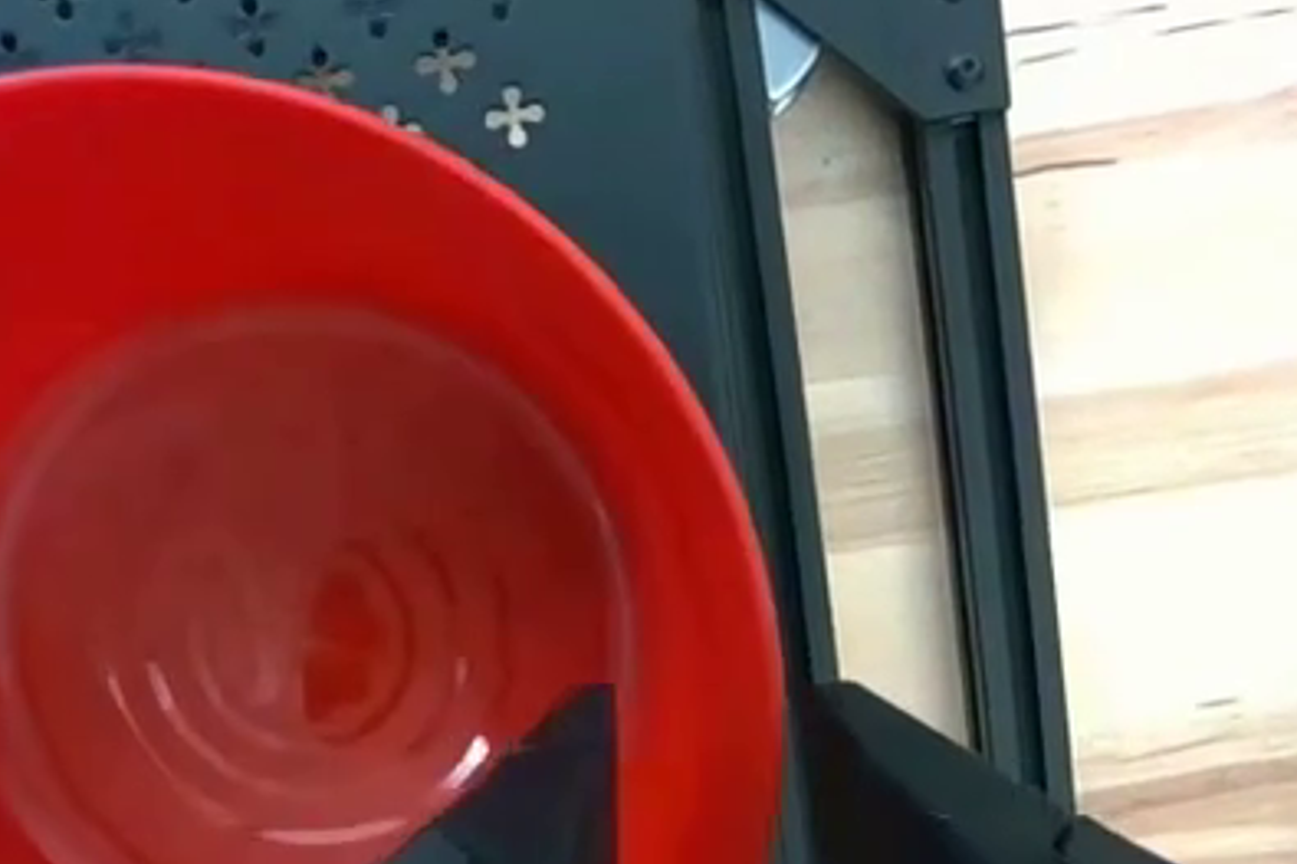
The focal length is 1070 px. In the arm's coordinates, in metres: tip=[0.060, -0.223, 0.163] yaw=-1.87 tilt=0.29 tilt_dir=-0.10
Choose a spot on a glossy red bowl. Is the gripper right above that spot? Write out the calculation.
Glossy red bowl: at (155, 533)
Going straight down, the gripper lands at: (741, 745)
Error right in the picture ~ -0.077 m
Error up in the picture ~ 0.020 m
Picture right, in the arm's axes = (cos(yaw), sin(yaw)) = (cos(-1.87), sin(-1.87)) = (-0.295, -0.956)
Picture up, in the arm's axes = (-sin(yaw), cos(yaw)) = (0.956, -0.295)
Move = error right * picture right + error up * picture up = -0.077 * (-0.295, -0.956) + 0.020 * (0.956, -0.295) = (0.042, 0.068) m
Goal = tip + move = (0.060, -0.223) + (0.042, 0.068) = (0.102, -0.155) m
Length of the move = sqrt(0.042**2 + 0.068**2) = 0.080 m
Lined up (within 0.02 m)? 0.080 >= 0.02, so no
